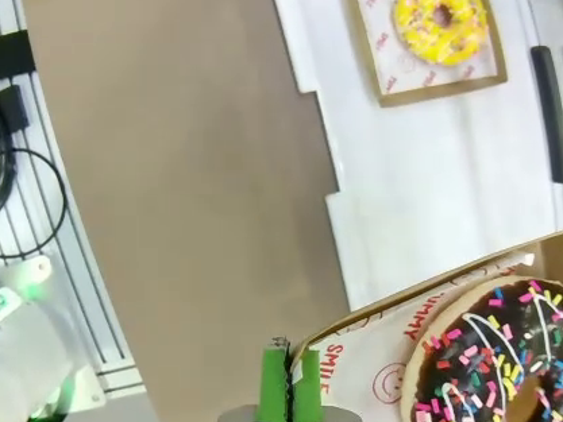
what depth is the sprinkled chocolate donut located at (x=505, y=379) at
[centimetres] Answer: 16.5 centimetres
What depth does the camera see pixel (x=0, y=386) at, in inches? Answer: 17.7 inches
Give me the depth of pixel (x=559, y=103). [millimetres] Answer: 283 millimetres
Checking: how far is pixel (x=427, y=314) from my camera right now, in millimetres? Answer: 174 millimetres
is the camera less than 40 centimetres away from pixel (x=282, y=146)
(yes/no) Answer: No
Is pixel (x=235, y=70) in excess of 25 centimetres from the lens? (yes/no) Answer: Yes
